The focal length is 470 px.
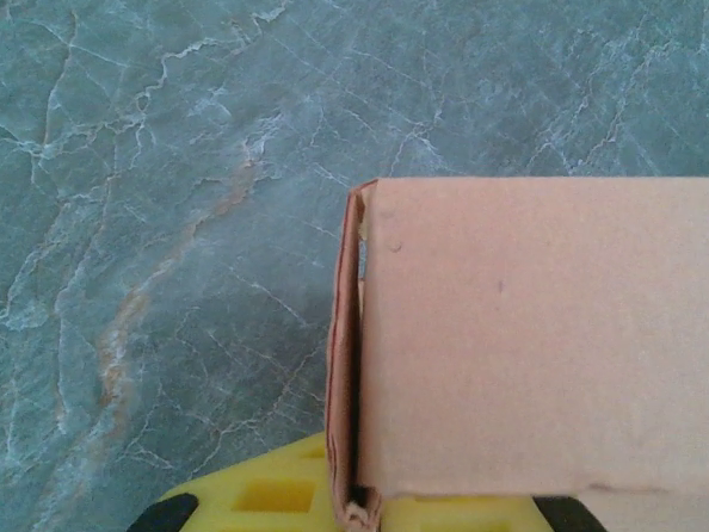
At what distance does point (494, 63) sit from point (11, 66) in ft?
0.548

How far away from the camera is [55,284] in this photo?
131mm

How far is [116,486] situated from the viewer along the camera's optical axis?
12.9 cm

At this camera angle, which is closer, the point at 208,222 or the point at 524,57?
the point at 208,222

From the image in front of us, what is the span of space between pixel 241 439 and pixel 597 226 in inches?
4.65

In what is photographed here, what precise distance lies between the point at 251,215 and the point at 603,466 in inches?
4.78

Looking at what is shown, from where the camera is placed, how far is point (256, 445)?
142 mm

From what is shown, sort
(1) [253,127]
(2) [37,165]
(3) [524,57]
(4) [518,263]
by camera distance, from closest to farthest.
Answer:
(4) [518,263] → (2) [37,165] → (1) [253,127] → (3) [524,57]

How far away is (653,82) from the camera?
8.51 inches

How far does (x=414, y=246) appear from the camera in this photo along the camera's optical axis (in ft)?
0.199

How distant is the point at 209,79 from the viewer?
152mm

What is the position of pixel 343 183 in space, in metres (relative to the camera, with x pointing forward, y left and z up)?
(0.162, 0.004, 0.029)

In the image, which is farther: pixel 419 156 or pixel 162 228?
pixel 419 156

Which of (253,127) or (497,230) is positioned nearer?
(497,230)

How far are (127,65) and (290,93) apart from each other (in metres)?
0.051

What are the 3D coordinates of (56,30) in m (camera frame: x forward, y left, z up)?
(0.139, 0.089, 0.071)

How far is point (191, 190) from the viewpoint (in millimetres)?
146

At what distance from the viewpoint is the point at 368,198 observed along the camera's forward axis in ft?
0.205

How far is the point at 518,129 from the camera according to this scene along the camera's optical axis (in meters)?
0.188

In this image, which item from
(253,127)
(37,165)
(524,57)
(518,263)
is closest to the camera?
(518,263)

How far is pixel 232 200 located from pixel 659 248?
11.9 centimetres

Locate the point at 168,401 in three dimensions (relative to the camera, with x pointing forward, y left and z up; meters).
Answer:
(0.136, 0.054, -0.039)

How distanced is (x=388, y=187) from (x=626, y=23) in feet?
0.728
